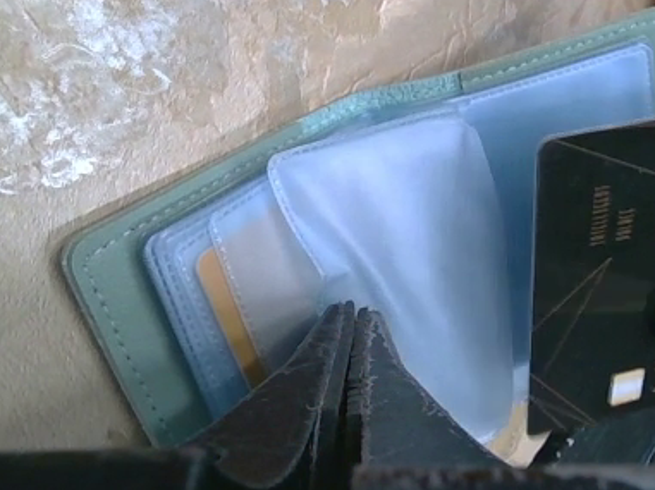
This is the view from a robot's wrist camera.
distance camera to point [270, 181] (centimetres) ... 13.5
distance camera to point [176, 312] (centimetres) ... 12.5
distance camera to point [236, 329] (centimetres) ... 13.3
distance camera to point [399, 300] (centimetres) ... 15.4
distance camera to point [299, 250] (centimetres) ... 14.0
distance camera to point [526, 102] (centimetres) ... 15.0
